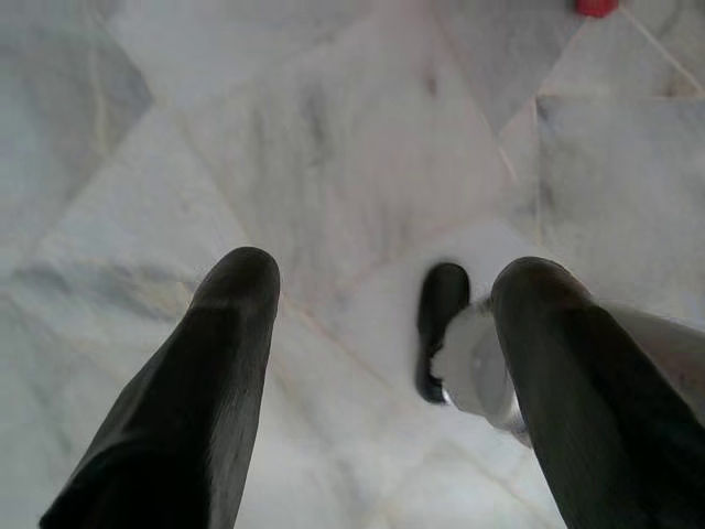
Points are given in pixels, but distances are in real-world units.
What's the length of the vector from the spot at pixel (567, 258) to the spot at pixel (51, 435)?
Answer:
0.797 m
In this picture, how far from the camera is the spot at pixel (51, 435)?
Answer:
0.659 m
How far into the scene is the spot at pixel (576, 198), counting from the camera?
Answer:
0.632 m
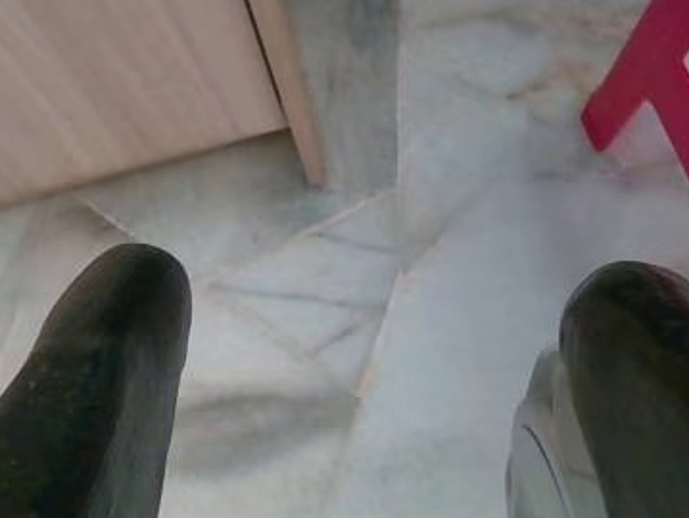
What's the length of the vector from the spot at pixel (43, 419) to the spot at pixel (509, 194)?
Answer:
0.588 m
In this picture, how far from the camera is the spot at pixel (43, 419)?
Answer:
0.063 m
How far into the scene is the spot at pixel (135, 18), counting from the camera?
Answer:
0.428 m
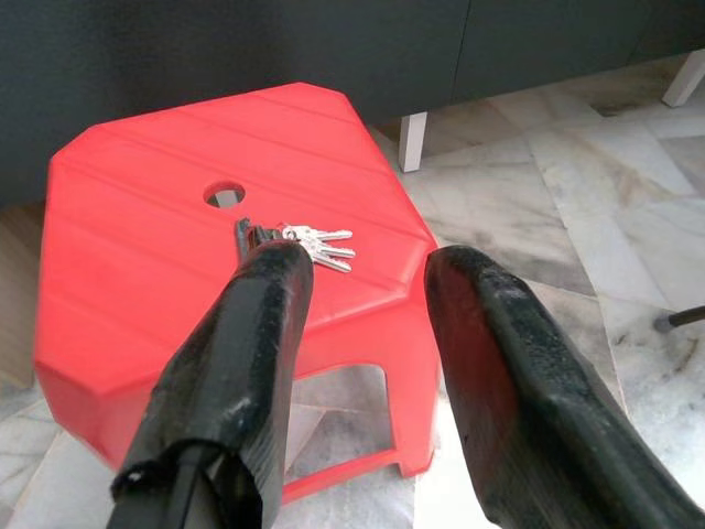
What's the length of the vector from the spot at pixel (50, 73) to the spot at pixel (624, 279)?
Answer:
0.964 m
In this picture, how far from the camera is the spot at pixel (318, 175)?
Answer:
0.350 m
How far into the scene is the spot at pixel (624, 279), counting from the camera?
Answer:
0.824 m
